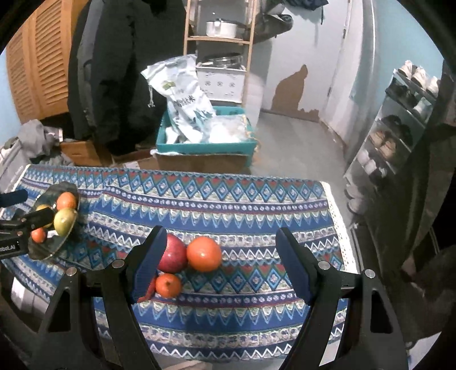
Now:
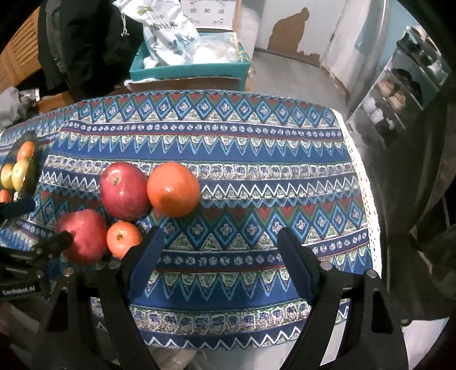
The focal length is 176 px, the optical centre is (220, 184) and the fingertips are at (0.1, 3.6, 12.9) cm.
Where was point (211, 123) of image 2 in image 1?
[227, 203]
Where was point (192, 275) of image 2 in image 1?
[215, 309]
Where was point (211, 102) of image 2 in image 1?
[227, 186]
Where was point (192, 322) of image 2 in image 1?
[215, 340]
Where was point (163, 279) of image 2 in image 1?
[195, 312]
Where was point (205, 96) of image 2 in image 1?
[222, 180]
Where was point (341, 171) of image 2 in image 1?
[324, 234]
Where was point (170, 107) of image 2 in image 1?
[196, 188]
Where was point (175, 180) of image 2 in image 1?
[207, 249]
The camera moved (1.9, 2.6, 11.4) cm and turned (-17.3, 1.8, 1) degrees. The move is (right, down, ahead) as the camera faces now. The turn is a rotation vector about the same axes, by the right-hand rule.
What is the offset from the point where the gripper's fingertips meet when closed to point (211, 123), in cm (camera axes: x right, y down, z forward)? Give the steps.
Match in image 1: (227, 203)
Lens distortion: too large to triangulate
Depth by eye: about 28.5 cm
Right of the camera: about -1.6 cm
Down from the camera: about -10.3 cm
From the fingertips = (right, down, depth) - fingertips = (-1.6, -10.3, 28.5) - (0.1, 3.6, 12.9) = (-1.7, -13.9, 15.6) cm
Is that point where the fingertips would close? no
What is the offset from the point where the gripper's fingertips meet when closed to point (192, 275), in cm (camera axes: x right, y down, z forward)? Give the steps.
Match in image 1: (215, 309)
Lens distortion: too large to triangulate
Depth by eye: about 18.6 cm
Right of the camera: about -3.3 cm
Down from the camera: about 10.8 cm
From the fingertips = (right, down, depth) - fingertips = (-3.3, 10.8, 18.6) - (0.1, 3.6, 12.9) = (-3.4, 7.2, 5.7) cm
Is that point where the fingertips would close? no
